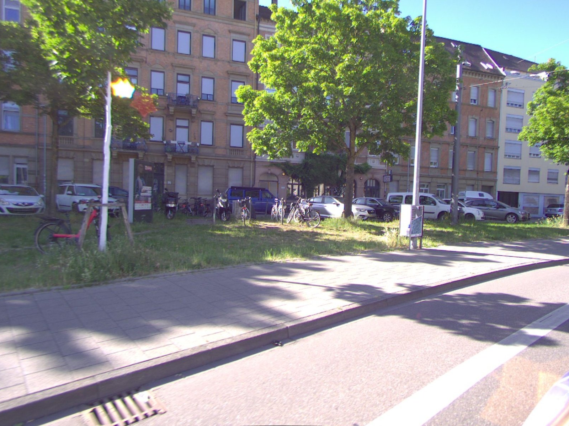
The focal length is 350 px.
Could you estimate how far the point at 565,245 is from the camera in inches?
503

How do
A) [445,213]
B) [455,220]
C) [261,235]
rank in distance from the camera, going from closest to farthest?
[261,235] < [455,220] < [445,213]

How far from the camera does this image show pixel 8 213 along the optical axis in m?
14.0

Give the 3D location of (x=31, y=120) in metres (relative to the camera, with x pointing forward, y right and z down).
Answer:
(25.41, -18.35, -6.46)

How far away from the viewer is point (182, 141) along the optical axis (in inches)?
1118

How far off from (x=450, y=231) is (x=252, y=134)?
9285 millimetres

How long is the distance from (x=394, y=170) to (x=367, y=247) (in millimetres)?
26460

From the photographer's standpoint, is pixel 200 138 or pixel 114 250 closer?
pixel 114 250

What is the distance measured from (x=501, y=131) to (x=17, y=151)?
44.7m

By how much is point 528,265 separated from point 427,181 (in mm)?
28871

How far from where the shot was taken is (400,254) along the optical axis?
8.97 meters

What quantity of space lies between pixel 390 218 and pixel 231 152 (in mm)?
15280

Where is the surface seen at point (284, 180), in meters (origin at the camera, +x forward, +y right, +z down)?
(31.15, -0.03, -2.78)

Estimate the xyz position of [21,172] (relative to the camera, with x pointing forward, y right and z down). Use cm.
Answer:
(2845, -2129, -315)

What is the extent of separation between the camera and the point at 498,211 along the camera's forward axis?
23.3m

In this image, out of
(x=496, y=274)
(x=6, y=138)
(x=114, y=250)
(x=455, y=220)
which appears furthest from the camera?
(x=6, y=138)

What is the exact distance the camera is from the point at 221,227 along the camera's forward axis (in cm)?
1321

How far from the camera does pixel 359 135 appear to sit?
17.7m

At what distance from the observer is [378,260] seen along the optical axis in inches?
317

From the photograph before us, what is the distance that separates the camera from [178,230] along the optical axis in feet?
38.1

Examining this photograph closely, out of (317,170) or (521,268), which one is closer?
(521,268)

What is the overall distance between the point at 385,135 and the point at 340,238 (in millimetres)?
8406

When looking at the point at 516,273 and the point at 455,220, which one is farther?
the point at 455,220
